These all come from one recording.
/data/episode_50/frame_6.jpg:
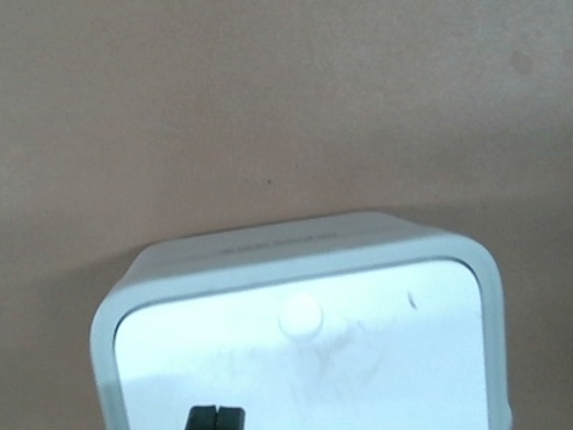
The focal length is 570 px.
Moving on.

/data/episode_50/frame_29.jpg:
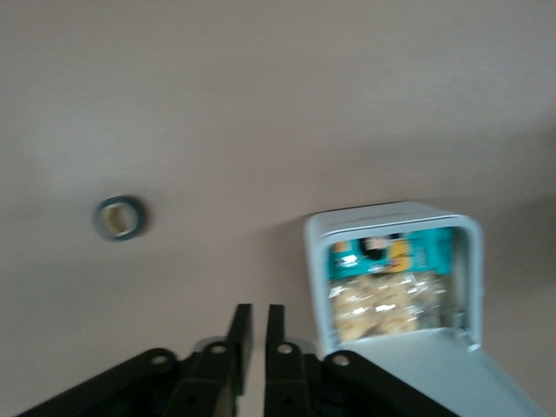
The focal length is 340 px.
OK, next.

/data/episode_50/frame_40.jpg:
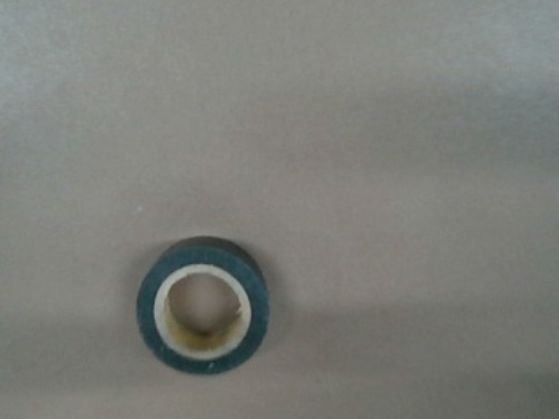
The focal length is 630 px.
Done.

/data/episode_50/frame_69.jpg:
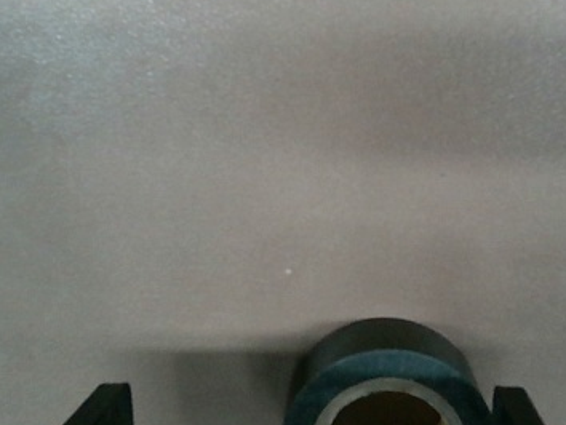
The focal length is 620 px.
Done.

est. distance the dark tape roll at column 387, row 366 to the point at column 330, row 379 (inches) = 0.5
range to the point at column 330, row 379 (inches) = 5.6
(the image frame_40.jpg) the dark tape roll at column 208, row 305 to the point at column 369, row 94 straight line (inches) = 4.1
